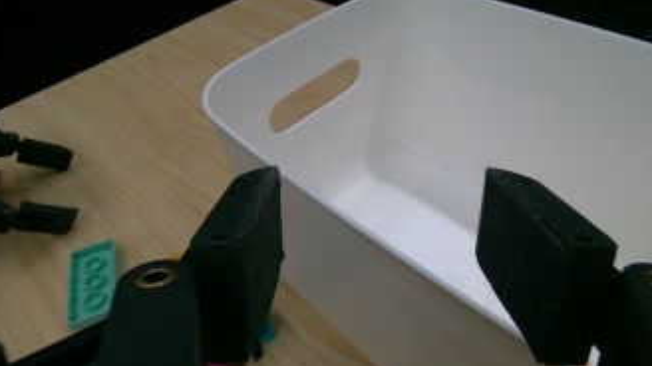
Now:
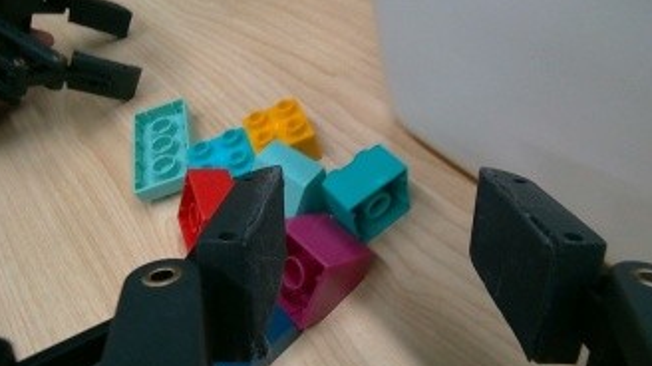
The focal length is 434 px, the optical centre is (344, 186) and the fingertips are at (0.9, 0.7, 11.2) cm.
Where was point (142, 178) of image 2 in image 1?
[75, 310]
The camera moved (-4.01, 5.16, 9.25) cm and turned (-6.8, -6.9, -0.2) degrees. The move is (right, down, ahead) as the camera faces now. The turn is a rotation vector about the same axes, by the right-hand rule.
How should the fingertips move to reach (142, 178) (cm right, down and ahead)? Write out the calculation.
Same point in image 1: (75, 310)
Lens distortion: small
Without the rotation = (75, 310) rotated by (6.8, 6.9, 0.2) degrees = (148, 249)
Parallax in y = 249 - 178 = 71 px
Pixels from centre = 249 - 186 = 63 px
Depth = (focal length * move down - pixels from centre * move ahead) / parallax = (434 * 5.16 - 63 * 9.25) / 71 = (2239.44 - 582.75) / 71 = 1656.69 / 71 = 23.3 cm
Right of the camera = (x - centre x) * depth / focal length = (142 - 344) * 23.3 / 434 = -10.8 cm
Down from the camera = (y - centre y) * depth / focal length = (178 - 186) * 23.3 / 434 = -0.4 cm
From the fingertips = (right, down, depth) - fingertips = (-10.8, -0.4, 23.3) - (0.9, 0.7, 11.2) = (-11.7, -1.1, 12.1) cm
Between the fingers? no
